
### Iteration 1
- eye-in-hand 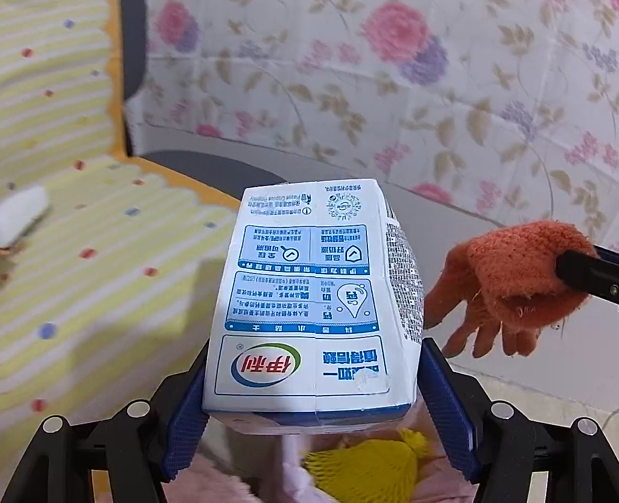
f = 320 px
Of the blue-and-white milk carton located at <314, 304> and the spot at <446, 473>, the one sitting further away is the spot at <446, 473>.
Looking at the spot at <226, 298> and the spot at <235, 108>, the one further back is the spot at <235, 108>.
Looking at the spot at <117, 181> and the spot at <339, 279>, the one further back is the spot at <117, 181>.
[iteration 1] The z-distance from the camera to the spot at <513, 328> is 13.6 centimetres.

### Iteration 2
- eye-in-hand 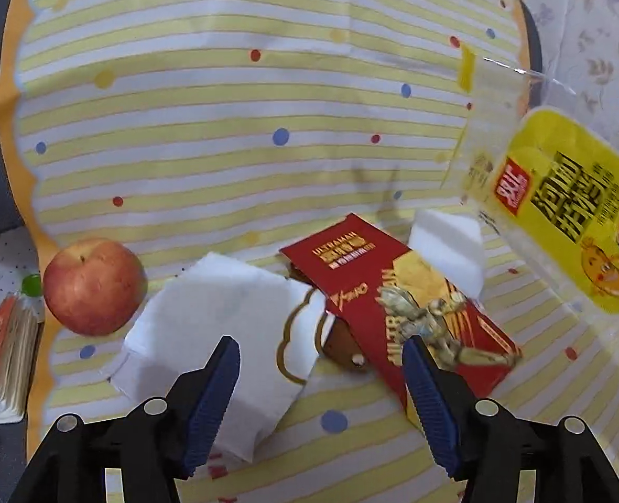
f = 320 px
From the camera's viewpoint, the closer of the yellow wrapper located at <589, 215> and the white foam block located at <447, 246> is the yellow wrapper.
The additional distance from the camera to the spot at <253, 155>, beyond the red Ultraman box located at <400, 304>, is 3.9 centimetres.

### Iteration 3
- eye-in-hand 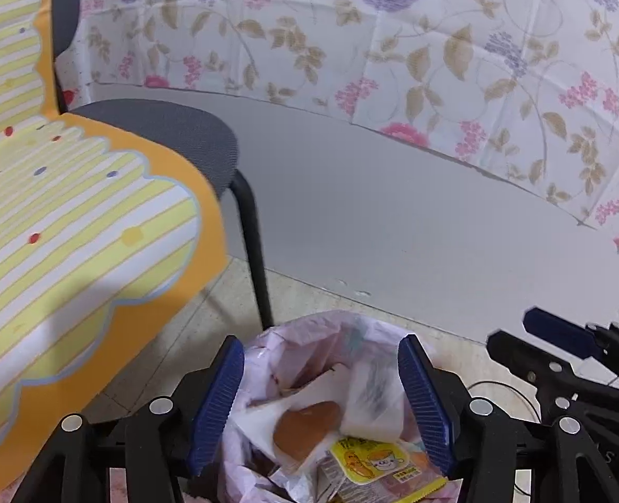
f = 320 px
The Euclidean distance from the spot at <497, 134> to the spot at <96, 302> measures 52.1 centimetres.
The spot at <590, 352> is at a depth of 13.0 centimetres.
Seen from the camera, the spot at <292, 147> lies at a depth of 55.1 centimetres.
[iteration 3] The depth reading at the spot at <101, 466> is 5.6 centimetres.
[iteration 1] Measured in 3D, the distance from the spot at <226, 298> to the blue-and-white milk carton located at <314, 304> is 3.2 centimetres.
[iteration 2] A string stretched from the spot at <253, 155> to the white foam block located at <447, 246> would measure 17.8 centimetres.
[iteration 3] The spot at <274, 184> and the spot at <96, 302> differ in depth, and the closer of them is the spot at <96, 302>.
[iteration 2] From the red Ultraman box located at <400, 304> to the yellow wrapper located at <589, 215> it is 13.6 centimetres.
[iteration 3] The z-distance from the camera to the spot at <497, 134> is 40.8 centimetres.
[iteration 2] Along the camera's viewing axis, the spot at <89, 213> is 21.7 centimetres out.
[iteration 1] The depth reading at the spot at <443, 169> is 52.2 centimetres.
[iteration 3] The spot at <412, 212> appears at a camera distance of 55.0 centimetres.
